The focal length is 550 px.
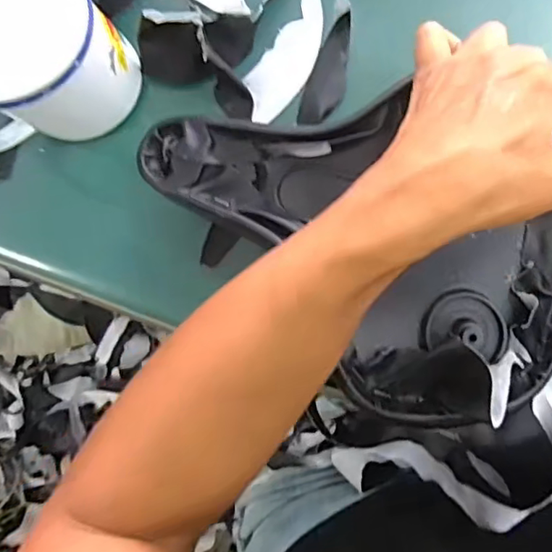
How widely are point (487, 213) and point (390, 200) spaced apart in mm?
38

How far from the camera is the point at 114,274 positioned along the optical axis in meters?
0.366

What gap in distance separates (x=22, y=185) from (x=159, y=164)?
10.5 centimetres

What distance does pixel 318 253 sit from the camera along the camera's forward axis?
21.7 centimetres

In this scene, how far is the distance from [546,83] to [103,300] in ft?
0.943

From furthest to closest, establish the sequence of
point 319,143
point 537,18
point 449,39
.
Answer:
point 537,18, point 319,143, point 449,39

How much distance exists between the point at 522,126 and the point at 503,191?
0.027 m

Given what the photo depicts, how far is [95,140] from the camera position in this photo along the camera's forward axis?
1.206 ft

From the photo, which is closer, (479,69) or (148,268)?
(479,69)

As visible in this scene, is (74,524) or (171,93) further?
(171,93)

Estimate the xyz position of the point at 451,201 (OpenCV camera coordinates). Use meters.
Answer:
(0.067, -0.028, 0.197)

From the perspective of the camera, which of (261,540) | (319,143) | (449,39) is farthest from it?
(261,540)

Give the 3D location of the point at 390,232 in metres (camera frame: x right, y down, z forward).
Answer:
(0.044, -0.017, 0.204)

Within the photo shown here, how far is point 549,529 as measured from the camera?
40.6cm

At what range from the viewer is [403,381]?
0.276m

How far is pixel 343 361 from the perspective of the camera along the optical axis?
0.272m

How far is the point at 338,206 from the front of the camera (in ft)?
0.736

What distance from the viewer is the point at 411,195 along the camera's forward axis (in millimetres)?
201

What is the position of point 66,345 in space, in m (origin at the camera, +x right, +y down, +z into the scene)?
(-0.259, 0.077, 0.789)

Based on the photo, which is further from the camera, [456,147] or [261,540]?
[261,540]

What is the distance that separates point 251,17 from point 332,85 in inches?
2.73

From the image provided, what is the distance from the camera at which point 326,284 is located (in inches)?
8.53

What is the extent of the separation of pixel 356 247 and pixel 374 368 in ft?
0.286
